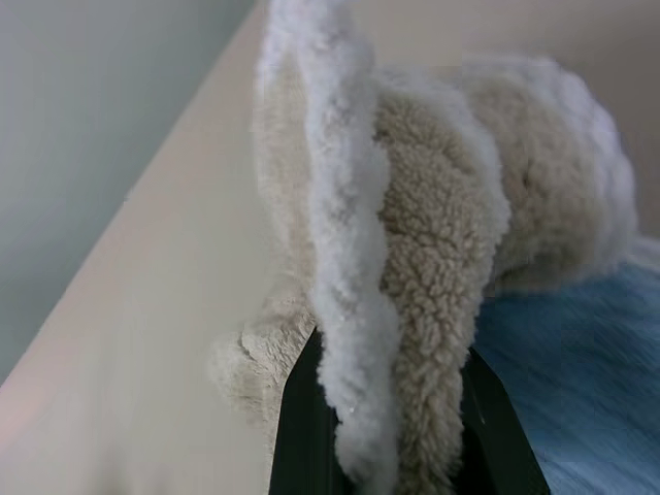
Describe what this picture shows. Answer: A dark gripper holds a fluffy beige cloth-like item with white edging, with some blue material to the right and a plain pale surface behind it.
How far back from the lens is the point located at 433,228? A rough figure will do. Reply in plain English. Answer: The depth is 6 cm.
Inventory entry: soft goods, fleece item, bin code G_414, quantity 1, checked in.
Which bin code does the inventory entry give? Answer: Bin code G_414
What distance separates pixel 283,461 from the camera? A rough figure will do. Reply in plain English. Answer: It's roughly 6 cm from the lens.
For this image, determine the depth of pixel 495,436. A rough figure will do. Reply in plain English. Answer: It's about 6 cm away.
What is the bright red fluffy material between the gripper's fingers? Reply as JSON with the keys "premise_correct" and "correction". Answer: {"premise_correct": false, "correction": "The fluffy material between the gripper's fingers is beige with a white edge, not bright red."}
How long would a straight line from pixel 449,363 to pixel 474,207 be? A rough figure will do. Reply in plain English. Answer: Straight line: 2 cm.
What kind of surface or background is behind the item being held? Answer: It is a plain, pale surface, with a grey-green area beyond it at the upper left.
